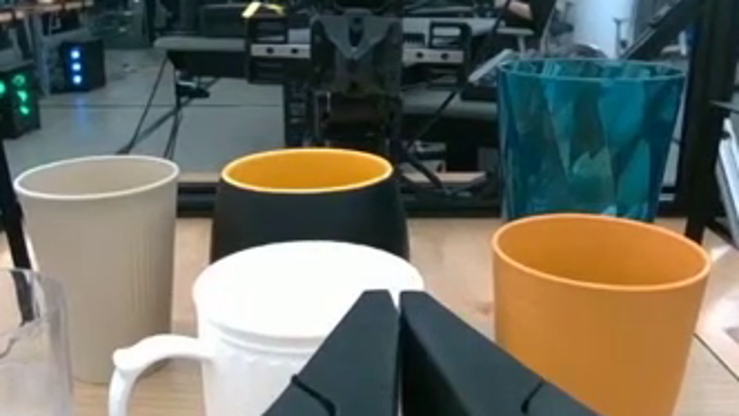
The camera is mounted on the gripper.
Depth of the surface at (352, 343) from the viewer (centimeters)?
8.6
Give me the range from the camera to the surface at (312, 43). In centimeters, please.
55.6
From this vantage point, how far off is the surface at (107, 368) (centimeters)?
37.0
